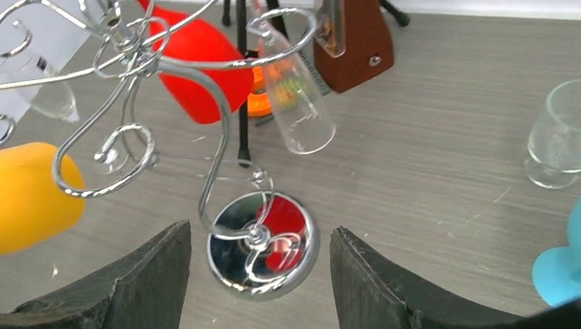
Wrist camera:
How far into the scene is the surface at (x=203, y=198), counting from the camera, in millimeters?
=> Around 398 mm.
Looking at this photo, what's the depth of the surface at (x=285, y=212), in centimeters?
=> Somewhere near 52 cm.
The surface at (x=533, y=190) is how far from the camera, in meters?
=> The surface at (x=533, y=190) sits about 0.49 m away.
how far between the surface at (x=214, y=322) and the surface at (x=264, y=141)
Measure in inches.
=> 11 in or so.
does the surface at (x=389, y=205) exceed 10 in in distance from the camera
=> Yes.
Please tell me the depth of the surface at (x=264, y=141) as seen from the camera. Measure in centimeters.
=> About 62 cm from the camera.
